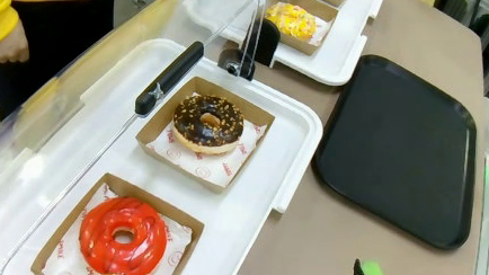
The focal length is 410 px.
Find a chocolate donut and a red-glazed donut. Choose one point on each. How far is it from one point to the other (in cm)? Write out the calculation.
Chocolate donut: at (207, 123), depth ≈ 52.3 cm
Red-glazed donut: at (133, 258), depth ≈ 39.2 cm
Offset in the image plane ≈ 16.1 cm
Depth offset = 52.3 − 39.2 = 13.1 cm
Distance = √(offset in the image plane² + depth offset²) = √(16.1² + 13.1²) = 20.8 cm
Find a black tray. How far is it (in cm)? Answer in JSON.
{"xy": [396, 151], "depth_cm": 59.0}
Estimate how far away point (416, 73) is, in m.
0.72
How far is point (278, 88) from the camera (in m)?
0.63
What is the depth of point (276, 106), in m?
0.58
